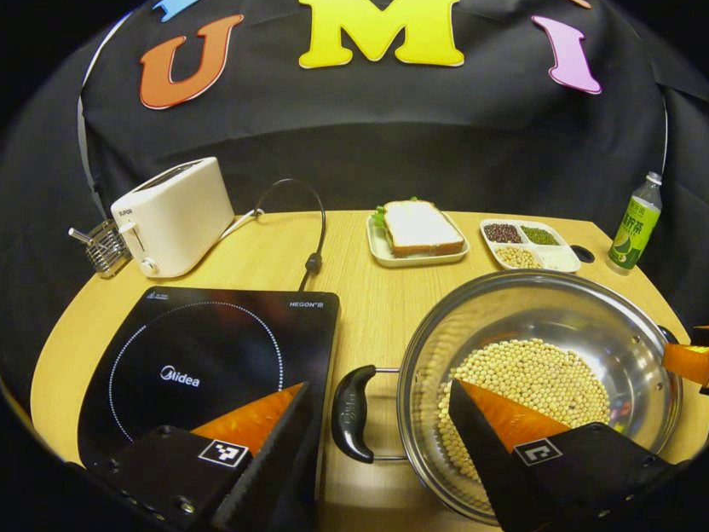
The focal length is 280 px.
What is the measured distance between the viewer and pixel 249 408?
0.111 meters

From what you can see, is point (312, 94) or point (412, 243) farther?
point (312, 94)

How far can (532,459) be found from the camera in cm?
5.2

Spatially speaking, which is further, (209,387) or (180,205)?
(180,205)

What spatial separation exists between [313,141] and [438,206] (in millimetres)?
333

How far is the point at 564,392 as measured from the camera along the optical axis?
162mm

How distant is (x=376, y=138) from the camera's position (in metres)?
0.516

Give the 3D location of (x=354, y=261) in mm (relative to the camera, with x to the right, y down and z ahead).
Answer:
(-1, -8, 384)

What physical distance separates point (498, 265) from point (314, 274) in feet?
0.847

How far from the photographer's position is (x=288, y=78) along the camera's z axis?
0.433 metres

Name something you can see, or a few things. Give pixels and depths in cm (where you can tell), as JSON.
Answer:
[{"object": "steel pot", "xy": [551, 308], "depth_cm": 21.1}, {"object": "green bottle", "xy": [635, 222]}, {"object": "plate", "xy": [419, 261], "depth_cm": 35.5}, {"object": "white toaster", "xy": [171, 216], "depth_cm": 33.2}, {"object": "black induction cooktop", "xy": [201, 363], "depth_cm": 19.4}]

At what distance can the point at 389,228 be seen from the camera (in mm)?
379

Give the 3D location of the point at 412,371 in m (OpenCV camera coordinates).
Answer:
(0.035, 0.075, 0.156)

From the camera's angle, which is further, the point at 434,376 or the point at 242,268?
the point at 242,268

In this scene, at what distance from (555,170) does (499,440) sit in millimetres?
674

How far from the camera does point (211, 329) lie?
0.747 feet

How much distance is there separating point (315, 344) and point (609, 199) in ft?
2.557

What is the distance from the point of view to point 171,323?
9.21 inches
